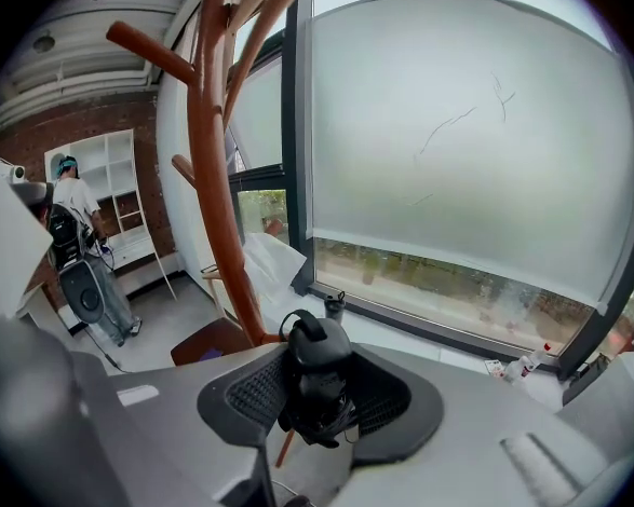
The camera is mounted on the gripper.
Roughly how far is the coat stand @ (x=218, y=197) from the spot at (x=205, y=185) in the actual scene? (Unit: millimeters) Answer in JSON.
Answer:
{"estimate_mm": 17}
Roughly how far is the spot at (x=415, y=221) from the spot at (x=429, y=272) in the actual scene? (Unit: millimeters) Answer in JSON.
Answer:
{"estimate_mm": 254}
Roughly how far is the spot at (x=320, y=207) from the spot at (x=323, y=117) in the actual scene? (Unit: millimeters) Answer in JSON.
Answer:
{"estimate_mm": 448}
